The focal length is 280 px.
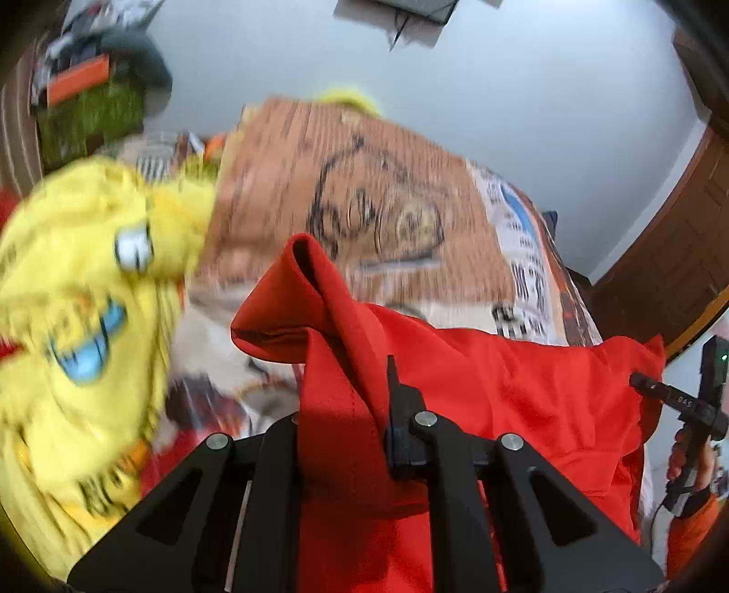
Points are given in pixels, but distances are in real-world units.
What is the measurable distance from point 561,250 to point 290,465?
1969mm

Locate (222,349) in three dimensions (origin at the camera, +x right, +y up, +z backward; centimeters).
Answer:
(-13.1, -5.0, -23.3)

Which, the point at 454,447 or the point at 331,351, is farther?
the point at 331,351

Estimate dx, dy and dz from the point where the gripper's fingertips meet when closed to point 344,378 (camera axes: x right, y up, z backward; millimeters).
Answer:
(-6, 8, 44)

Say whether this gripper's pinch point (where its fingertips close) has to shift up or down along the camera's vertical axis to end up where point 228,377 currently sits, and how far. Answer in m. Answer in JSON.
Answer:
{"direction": "down", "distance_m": 0.039}

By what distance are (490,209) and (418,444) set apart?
1.489ft

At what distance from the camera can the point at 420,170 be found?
0.412m

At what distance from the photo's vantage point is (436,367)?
0.157 m

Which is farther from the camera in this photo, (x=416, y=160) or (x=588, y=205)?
(x=588, y=205)

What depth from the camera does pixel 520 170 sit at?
109.3cm

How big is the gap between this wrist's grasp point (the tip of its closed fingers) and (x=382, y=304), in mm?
196

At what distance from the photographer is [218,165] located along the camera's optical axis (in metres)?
0.248

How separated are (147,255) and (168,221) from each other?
0.043 m

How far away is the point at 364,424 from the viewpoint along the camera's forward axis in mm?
75

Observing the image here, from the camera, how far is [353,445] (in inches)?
2.76

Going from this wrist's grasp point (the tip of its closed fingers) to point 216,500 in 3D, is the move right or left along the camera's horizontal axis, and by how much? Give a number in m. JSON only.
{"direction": "left", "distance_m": 0.033}

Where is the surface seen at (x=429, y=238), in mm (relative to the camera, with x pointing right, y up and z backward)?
(89, 77, -368)

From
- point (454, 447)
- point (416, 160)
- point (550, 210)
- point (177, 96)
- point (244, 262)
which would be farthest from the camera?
point (550, 210)

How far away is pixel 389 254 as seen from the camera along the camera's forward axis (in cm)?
34.6

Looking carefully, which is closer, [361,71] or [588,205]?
[361,71]

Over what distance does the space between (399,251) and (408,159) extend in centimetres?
17.2

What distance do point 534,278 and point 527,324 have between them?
9.2 centimetres

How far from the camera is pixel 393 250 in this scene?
34.7cm

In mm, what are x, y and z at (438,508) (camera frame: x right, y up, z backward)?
(16, -47, -47)

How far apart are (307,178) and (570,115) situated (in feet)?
4.449

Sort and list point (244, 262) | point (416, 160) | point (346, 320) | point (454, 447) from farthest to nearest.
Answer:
point (416, 160) > point (244, 262) > point (346, 320) > point (454, 447)

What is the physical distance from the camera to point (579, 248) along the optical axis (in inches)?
57.82
